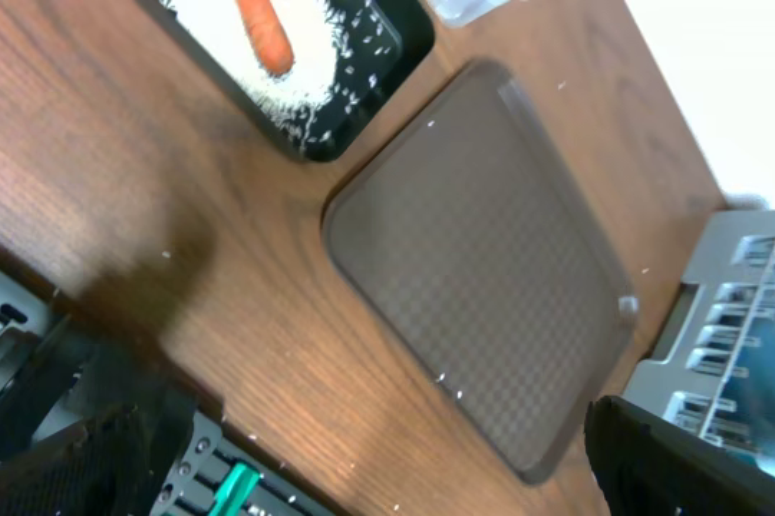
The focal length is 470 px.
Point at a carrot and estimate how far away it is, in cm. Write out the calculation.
Location: (270, 43)
Opposite edges: (251, 41), (283, 27)
Apparent span = √((283 - 251)² + (41 - 27)²) = 35 px
True span ≈ 2.6 cm
Depth = focal length · true span / apparent span = 470 · 2.6 / 35 = 34.9 cm
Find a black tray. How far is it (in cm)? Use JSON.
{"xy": [408, 35], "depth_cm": 43.4}
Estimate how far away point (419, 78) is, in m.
0.46
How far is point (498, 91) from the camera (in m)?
0.51
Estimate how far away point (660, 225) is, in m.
0.67
